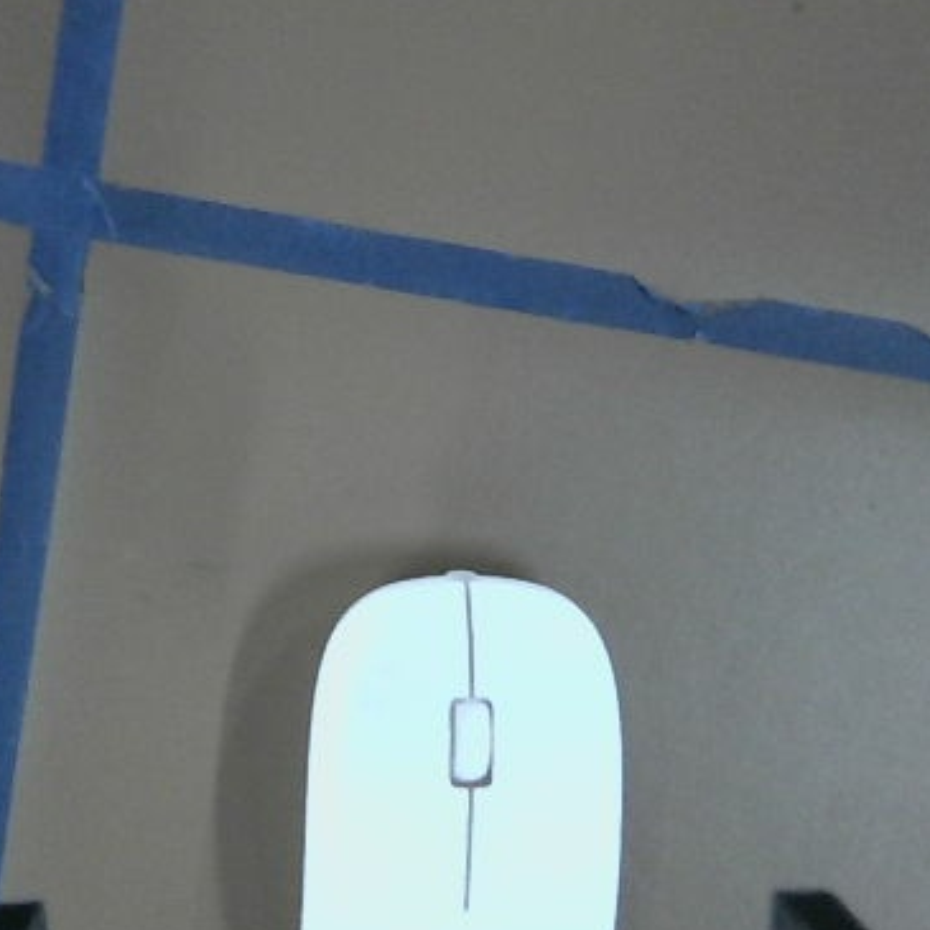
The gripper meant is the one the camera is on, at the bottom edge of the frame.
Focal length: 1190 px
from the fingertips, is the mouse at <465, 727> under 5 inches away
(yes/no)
yes
